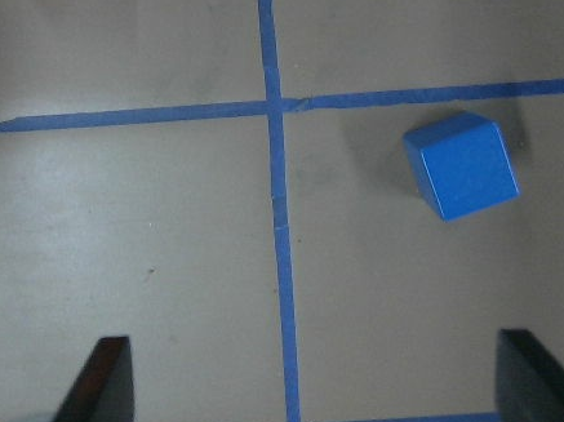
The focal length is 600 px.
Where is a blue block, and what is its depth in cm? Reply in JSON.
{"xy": [457, 155], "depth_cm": 35.6}
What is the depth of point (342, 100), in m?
0.402
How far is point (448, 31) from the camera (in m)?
0.395
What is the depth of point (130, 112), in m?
0.403
